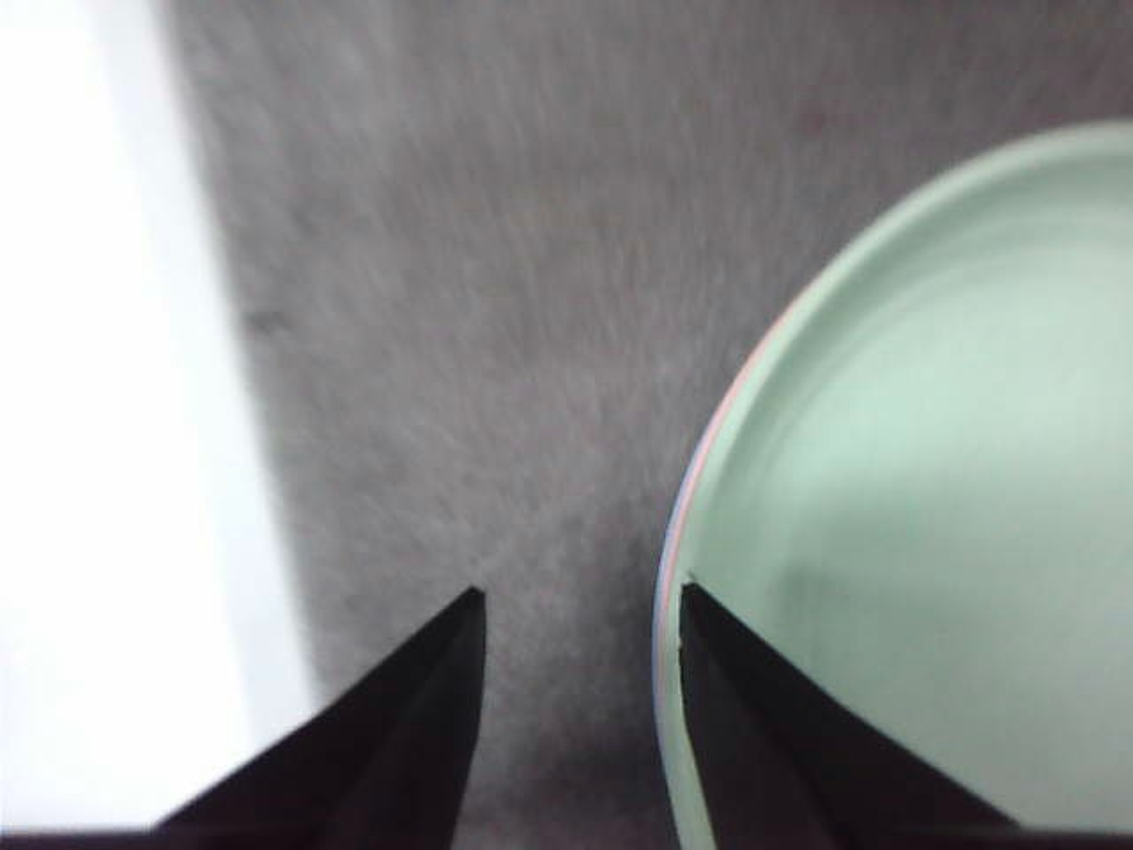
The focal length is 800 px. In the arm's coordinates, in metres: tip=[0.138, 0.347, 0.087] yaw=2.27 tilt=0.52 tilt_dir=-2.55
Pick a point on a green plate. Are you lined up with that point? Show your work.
Green plate: pixel (907, 496)
Spot straight below the gripper: (566, 588)
Offset right in the picture ≈ 0.072 m
Offset up in the picture ≈ 0.022 m
Picture right, in the arm's axes = (cos(yaw), sin(yaw)) = (cos(2.27), sin(2.27)) = (-0.644, 0.765)
Picture up, in the arm's axes = (-sin(yaw), cos(yaw)) = (-0.765, -0.644)
Move = offset right × picture right + offset up × picture up = 0.072 × (-0.644, 0.765) + 0.022 × (-0.765, -0.644) = (-0.063, 0.041) m
New position = tip + move = (0.138, 0.347) + (-0.063, 0.041) = (0.075, 0.388) m
Distance to move = √((-0.063)² + 0.041²) = 0.075 m
Lined up (within 0.02 m)? 0.075 ≥ 0.02, so no
